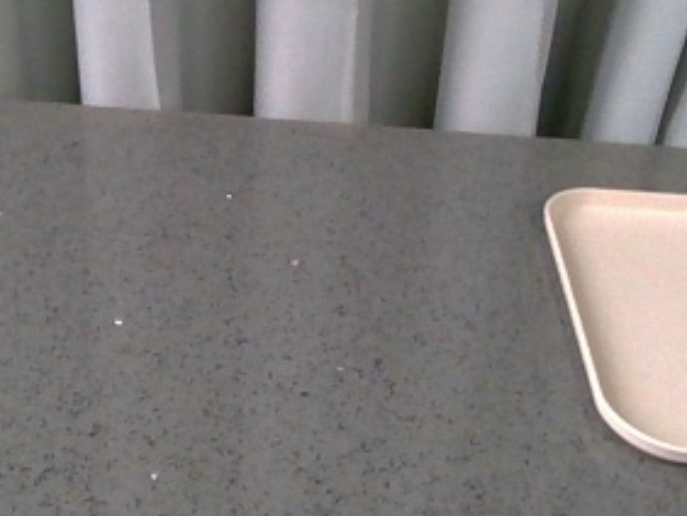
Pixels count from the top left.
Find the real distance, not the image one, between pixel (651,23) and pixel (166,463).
The distance from pixel (651,23) to pixel (166,463) is 43.4 cm.

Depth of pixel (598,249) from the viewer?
The camera is separated from pixel (598,249) by 58.1 cm.

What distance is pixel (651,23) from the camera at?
Pixel (651,23) sits 64.9 cm from the camera.

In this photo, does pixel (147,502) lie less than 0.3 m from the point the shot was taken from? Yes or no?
no

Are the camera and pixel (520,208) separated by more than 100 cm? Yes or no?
no

